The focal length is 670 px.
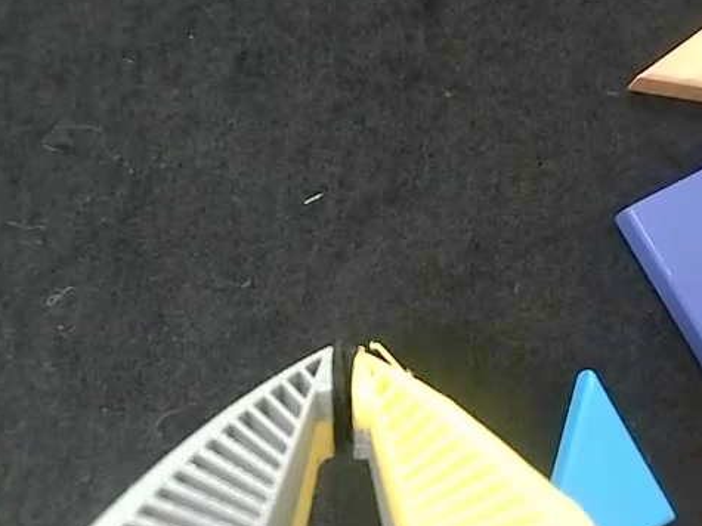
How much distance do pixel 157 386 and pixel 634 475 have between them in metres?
0.10

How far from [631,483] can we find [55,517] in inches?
4.76

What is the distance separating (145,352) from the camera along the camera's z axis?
153 millimetres

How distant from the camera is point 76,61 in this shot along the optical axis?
6.63 inches

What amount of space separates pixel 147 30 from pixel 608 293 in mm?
128

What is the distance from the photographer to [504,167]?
160 mm

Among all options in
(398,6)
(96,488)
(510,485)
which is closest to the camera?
(510,485)

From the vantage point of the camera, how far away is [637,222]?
0.487ft

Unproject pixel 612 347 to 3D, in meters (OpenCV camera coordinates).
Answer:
(0.059, 0.019, 0.150)

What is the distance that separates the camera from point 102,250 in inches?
6.22

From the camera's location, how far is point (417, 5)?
0.17m

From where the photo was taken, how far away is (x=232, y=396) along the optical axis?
0.15 meters

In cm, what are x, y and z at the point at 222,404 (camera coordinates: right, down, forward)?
(-2.8, 3.1, 15.0)

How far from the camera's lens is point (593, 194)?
15.8 cm

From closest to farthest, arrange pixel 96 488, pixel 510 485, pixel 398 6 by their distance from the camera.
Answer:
pixel 510 485, pixel 96 488, pixel 398 6

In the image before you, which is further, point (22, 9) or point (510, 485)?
point (22, 9)

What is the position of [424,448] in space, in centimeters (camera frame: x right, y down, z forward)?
(1.1, 2.8, 10.3)

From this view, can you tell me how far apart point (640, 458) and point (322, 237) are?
0.08 meters

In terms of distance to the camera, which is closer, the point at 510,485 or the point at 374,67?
the point at 510,485

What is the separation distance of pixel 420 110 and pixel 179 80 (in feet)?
0.19

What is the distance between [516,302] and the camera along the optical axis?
153 millimetres

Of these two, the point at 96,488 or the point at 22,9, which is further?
the point at 22,9

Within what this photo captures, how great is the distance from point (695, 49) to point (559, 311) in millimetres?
71
